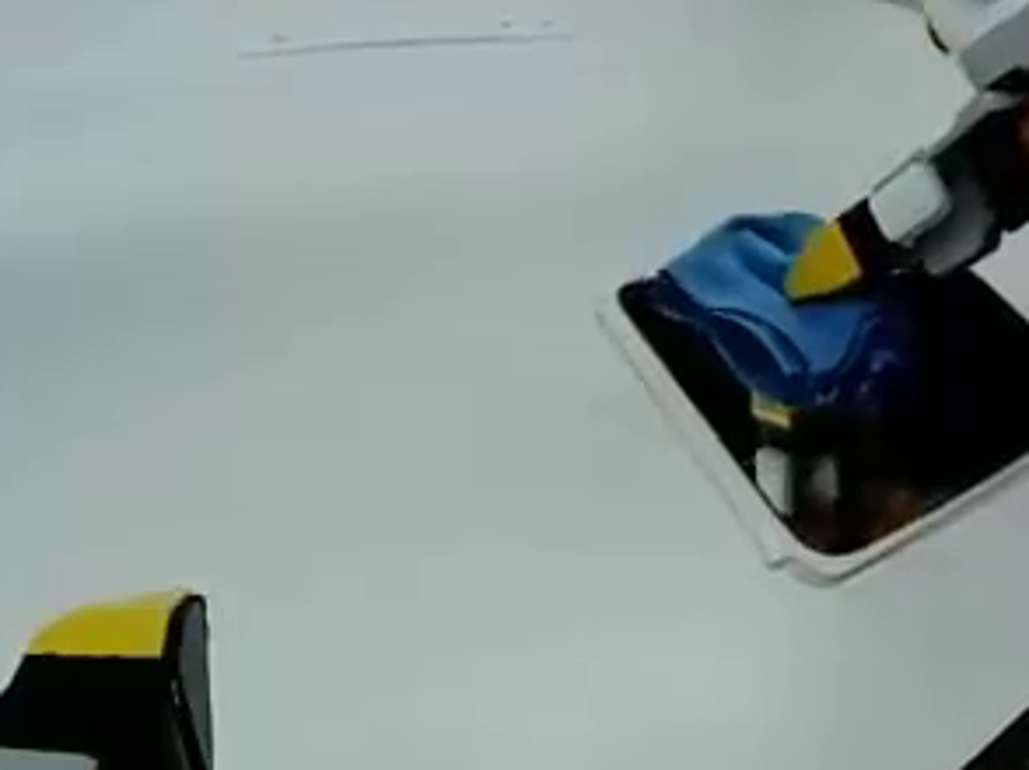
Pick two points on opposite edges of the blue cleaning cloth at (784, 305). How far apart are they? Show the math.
Physical size ~ 10.8 cm
Opposite edges: (704, 235), (880, 391)
Size in pixels = sqrt((880 - 704)**2 + (391 - 235)**2) = 235 px
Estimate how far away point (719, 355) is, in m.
0.327
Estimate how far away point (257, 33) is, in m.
0.571
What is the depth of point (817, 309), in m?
0.318
